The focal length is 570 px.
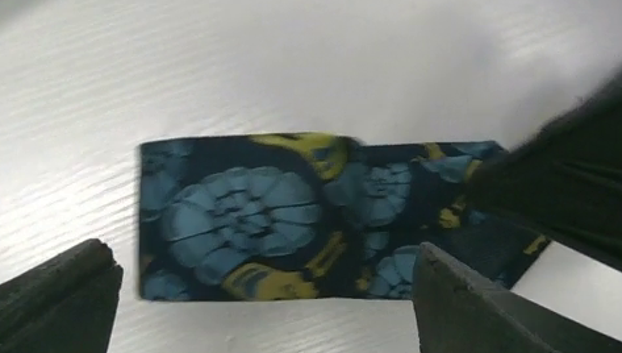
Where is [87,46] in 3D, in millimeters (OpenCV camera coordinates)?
(-109, -63, 273)

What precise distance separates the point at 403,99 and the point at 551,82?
0.256 feet

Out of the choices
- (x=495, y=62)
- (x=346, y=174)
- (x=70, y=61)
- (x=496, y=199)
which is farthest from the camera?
(x=495, y=62)

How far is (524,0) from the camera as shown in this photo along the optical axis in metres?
0.300

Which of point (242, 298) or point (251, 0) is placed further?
point (251, 0)

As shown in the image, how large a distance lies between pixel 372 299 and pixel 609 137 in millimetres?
141

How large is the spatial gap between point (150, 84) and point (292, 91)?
69 mm

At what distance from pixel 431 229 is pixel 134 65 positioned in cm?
16.4

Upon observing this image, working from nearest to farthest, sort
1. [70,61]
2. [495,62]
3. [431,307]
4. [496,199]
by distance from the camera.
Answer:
[431,307] < [496,199] < [70,61] < [495,62]

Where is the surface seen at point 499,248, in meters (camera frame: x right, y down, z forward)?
(0.091, 0.035, 0.283)

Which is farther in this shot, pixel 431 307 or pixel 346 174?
pixel 346 174

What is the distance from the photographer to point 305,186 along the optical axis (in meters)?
0.213

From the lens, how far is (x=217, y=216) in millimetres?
211

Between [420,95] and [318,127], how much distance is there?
0.054 metres

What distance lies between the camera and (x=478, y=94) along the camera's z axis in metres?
0.293

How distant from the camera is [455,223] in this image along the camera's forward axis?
277 millimetres

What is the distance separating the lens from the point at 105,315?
137 millimetres

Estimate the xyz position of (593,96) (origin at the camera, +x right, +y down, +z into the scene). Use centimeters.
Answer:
(8.4, -2.4, 17.4)

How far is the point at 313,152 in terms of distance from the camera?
0.704ft

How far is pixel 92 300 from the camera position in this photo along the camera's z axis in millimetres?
126

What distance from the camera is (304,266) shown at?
0.706ft

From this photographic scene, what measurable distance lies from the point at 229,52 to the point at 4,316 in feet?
0.685

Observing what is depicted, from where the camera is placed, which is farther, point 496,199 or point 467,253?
point 467,253
